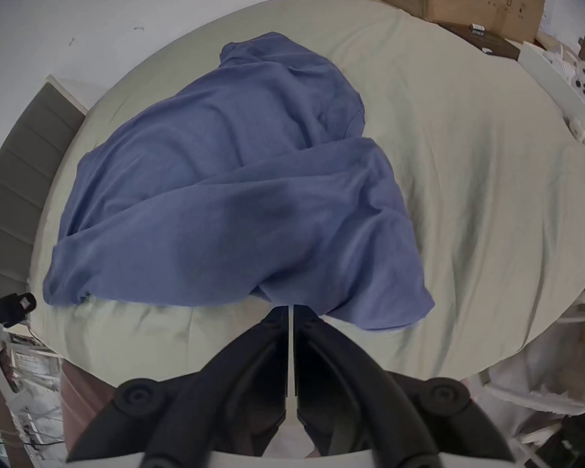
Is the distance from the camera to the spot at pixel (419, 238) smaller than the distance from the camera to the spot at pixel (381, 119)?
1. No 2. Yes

2. Yes

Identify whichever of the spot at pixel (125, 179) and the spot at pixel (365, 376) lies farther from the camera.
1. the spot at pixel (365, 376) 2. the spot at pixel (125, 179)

2. the spot at pixel (125, 179)

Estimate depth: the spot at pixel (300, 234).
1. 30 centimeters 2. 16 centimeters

2. 16 centimeters

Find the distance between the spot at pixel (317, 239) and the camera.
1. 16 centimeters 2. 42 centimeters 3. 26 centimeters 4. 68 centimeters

1. 16 centimeters

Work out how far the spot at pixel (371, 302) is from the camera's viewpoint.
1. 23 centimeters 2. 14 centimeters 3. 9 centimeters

2. 14 centimeters

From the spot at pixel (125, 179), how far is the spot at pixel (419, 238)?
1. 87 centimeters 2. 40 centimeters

2. 40 centimeters

